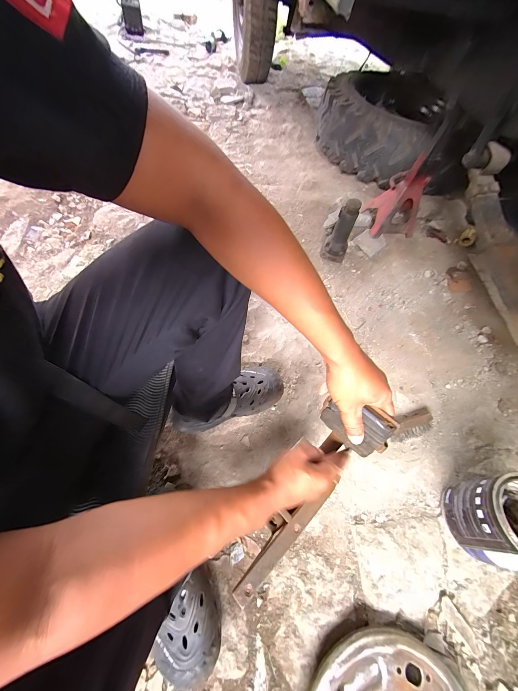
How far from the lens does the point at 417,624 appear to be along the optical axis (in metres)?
0.466

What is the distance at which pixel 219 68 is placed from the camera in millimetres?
1498

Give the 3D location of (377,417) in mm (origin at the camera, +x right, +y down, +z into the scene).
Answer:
(153, 93, 317)

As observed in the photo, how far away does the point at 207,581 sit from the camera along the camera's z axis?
452 mm

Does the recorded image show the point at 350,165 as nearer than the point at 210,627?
No

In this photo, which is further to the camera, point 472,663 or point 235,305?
point 472,663

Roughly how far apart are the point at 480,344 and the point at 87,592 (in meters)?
1.009

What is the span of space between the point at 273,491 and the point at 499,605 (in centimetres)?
62.9

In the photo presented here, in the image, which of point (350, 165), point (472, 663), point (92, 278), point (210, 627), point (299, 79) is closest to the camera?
point (92, 278)

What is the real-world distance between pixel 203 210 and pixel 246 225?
0.123 ft

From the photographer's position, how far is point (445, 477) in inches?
23.19

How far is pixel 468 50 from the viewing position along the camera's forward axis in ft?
1.913

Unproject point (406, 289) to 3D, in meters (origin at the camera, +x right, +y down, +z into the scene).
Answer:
(0.501, -0.190, 0.832)

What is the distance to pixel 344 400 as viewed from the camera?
0.306m

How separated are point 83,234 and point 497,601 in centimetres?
148.1

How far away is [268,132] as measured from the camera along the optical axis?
142.1 cm

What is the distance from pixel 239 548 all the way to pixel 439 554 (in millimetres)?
415

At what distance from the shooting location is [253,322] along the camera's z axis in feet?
2.461

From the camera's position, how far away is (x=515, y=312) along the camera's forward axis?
22.29 inches

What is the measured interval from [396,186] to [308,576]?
1.123 metres

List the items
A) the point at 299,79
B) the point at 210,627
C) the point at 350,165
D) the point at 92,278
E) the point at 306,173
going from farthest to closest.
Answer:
the point at 299,79 → the point at 306,173 → the point at 350,165 → the point at 210,627 → the point at 92,278

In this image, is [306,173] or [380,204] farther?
[306,173]

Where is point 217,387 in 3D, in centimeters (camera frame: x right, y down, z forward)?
(-7.9, 8.0, 46.6)
